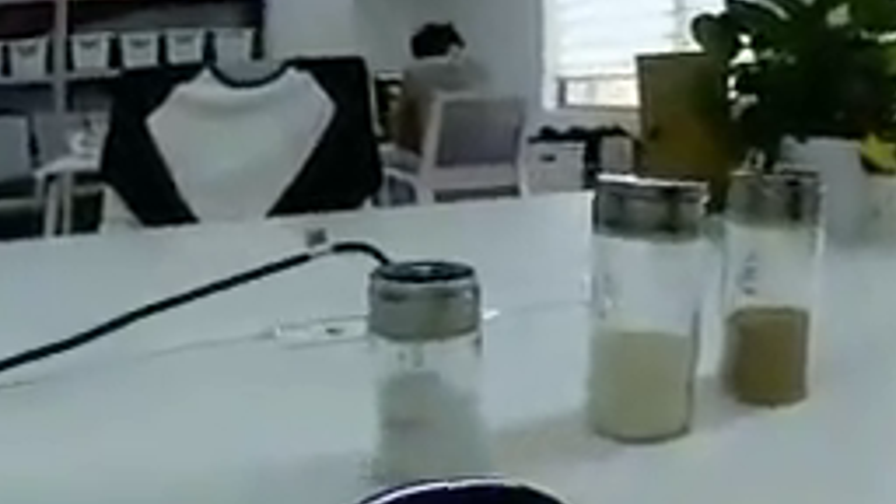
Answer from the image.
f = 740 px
If you traced a finger across the picture starting from its right side, would it hit the potted plant after the seasoning bottle at (645, 253)?

no

A person stands opposite the camera, facing it. Is 'reach left from the potted plant' the right advice for getting the seasoning bottle at (645, 253)?

no

If I tell someone to run a cable straight from the camera to one object, which needs more cable, the seasoning bottle at (645, 253) or the potted plant?

the potted plant

